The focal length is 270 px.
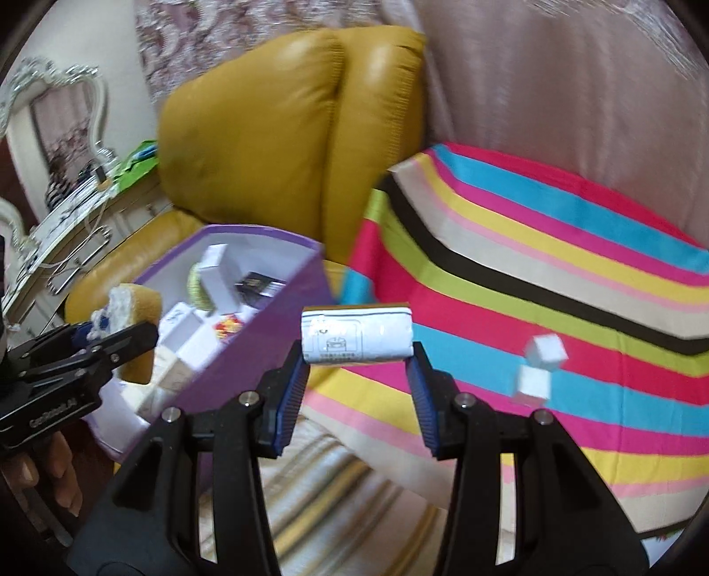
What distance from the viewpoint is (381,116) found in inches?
13.61

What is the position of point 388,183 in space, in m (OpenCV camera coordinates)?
(0.046, -0.132, 0.361)

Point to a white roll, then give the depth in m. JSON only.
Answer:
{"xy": [357, 339], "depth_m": 0.106}

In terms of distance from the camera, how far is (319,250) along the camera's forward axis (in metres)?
0.284

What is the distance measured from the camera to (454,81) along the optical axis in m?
0.413

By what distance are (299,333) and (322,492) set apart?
0.530ft

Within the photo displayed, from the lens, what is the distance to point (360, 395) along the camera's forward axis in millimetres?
316

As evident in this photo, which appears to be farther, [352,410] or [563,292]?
[563,292]

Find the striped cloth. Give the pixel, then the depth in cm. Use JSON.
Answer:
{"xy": [554, 248], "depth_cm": 42.8}

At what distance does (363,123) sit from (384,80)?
78 mm

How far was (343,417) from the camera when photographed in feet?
0.975

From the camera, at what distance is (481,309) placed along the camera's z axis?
38.4cm

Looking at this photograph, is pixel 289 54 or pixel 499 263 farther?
pixel 499 263

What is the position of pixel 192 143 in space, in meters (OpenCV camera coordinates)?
(-0.328, -0.272, 0.427)

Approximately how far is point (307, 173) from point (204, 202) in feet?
0.964

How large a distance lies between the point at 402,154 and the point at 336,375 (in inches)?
13.51

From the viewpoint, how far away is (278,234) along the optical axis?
335 mm

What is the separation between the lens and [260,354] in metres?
0.228

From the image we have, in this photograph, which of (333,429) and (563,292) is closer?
(333,429)
